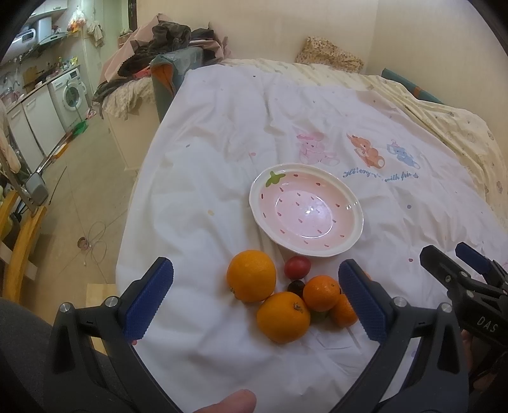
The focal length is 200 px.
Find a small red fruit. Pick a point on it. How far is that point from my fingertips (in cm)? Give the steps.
Where the fingertips would meet: at (254, 255), depth: about 13.1 cm
Small red fruit: at (297, 267), depth: about 24.1 cm
Forward = object depth - fingertip depth = 24.1 - 13.1 = 11.0 cm
Right of the fingertips: about 5.5 cm
Down from the fingertips: about 4.7 cm
Total distance = sqrt(forward^2 + right^2 + down^2) = sqrt(11.0^2 + 5.5^2 + 4.7^2) = 13.2 cm
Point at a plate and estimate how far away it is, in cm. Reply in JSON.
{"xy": [307, 211], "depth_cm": 33.5}
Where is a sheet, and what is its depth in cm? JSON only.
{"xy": [231, 122], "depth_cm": 46.7}
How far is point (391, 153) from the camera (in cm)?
46.7
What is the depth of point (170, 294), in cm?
19.9
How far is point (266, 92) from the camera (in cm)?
60.4
